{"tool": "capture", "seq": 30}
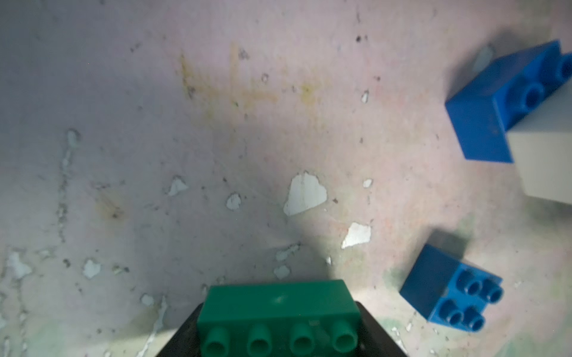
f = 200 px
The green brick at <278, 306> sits 0.08 m from the camera.
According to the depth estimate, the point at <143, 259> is 0.08 m from the camera.
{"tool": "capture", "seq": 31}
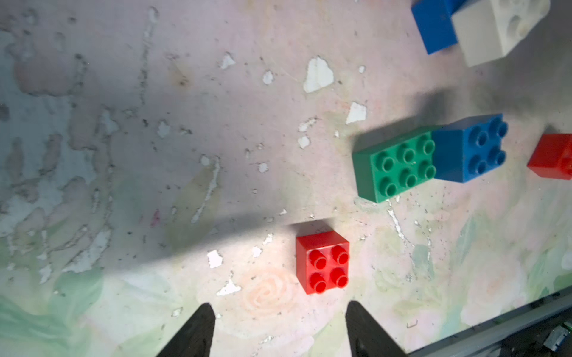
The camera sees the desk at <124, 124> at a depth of 0.10 m.
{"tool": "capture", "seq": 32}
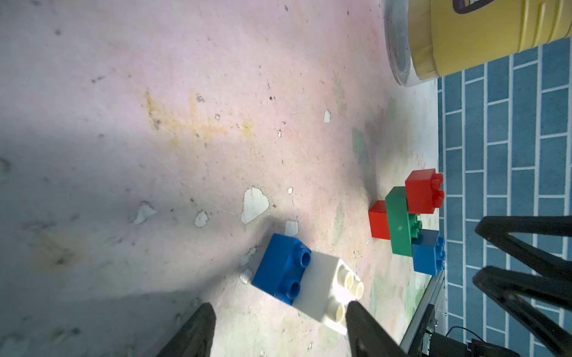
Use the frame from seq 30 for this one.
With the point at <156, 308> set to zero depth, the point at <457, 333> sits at 0.04 m.
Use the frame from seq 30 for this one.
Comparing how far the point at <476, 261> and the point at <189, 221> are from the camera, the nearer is the point at <189, 221>.
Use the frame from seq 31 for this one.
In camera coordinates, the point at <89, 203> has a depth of 0.10 m.
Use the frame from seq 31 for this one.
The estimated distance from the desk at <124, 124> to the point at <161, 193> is 0.04 m.
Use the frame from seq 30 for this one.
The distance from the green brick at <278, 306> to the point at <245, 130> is 0.07 m.
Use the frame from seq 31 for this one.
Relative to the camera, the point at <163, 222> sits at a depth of 0.11 m.
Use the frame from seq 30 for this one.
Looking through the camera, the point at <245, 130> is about 0.08 m away.
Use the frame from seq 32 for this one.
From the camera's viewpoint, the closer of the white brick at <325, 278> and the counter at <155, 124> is the counter.
